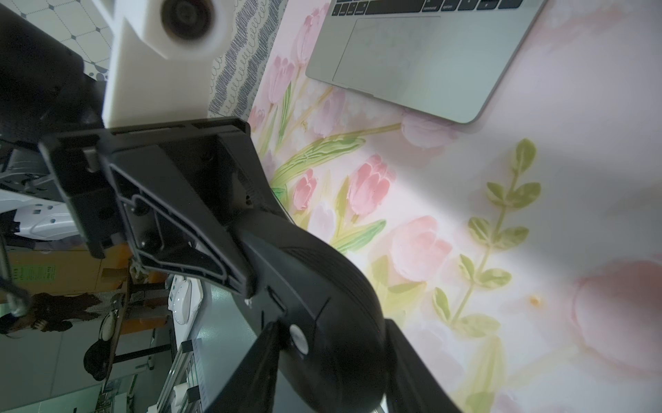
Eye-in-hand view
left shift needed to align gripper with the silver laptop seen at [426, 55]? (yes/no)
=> No.
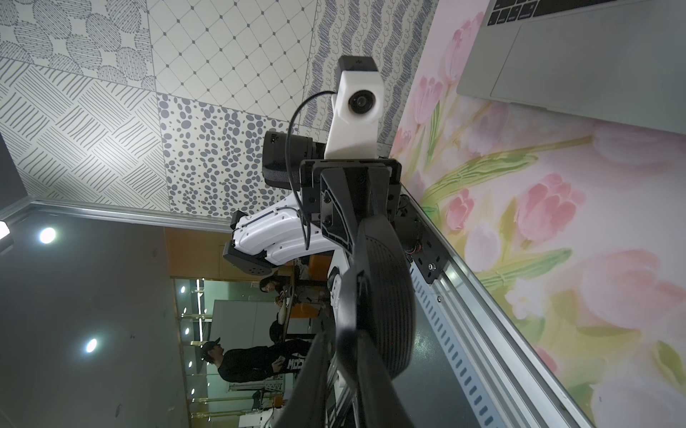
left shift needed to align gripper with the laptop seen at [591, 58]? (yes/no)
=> No.
